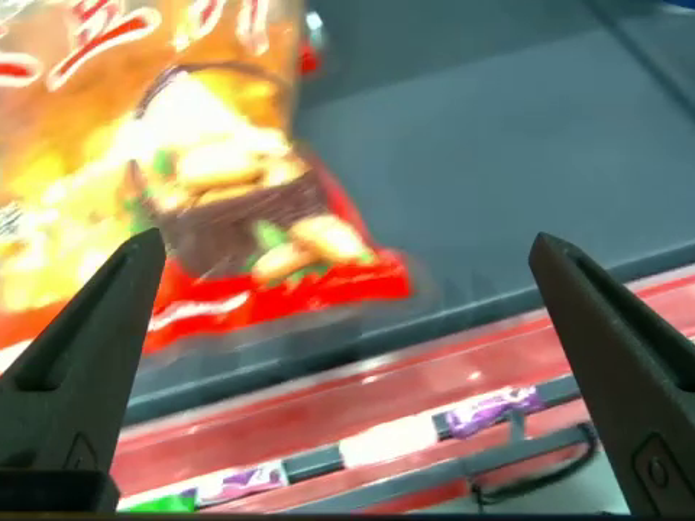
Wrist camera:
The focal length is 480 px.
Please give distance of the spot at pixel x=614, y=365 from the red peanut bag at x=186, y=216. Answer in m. 0.13 metres.
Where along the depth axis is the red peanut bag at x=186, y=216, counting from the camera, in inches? 6 inches.
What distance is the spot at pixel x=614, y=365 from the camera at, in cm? 10 centimetres.
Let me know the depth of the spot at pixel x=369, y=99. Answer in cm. 25 centimetres.
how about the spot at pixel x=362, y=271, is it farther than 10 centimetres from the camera Yes.
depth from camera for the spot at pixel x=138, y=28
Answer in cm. 16 centimetres.
